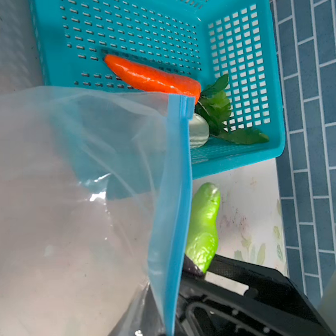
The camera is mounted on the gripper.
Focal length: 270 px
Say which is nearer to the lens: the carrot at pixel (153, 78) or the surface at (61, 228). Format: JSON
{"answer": "surface at (61, 228)"}
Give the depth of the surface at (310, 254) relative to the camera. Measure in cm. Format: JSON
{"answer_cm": 69.0}
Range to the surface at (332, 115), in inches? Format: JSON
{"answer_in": 24.8}
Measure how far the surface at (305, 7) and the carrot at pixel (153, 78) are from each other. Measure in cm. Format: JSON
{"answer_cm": 52.0}
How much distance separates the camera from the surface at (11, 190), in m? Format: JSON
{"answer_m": 0.251}
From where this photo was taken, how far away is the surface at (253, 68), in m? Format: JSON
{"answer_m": 0.430}
